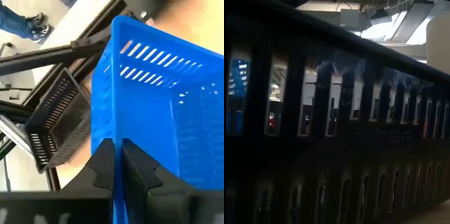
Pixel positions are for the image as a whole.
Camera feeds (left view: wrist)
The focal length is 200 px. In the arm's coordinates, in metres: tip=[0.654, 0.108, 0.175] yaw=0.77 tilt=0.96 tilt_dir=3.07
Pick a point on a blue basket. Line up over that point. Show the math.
Blue basket: pixel (174, 112)
Spot straight below the gripper: (185, 156)
Offset right in the image ≈ -0.003 m
Offset up in the image ≈ 0.041 m
Image right, in the arm's axes = (cos(yaw), sin(yaw)) = (cos(0.77), sin(0.77)) = (0.718, 0.696)
Image up, in the arm's axes = (-sin(yaw), cos(yaw)) = (-0.696, 0.718)
Move = offset right × image right + offset up × image up = -0.003 × (0.718, 0.696) + 0.041 × (-0.696, 0.718) = (-0.031, 0.027) m
New position = tip + move = (0.654, 0.108) + (-0.031, 0.027) = (0.623, 0.135) m
Length of the move = √((-0.031)² + 0.027²) = 0.041 m
Lined up before moving (within 0.02 m)? 0.041 ≥ 0.02, so no
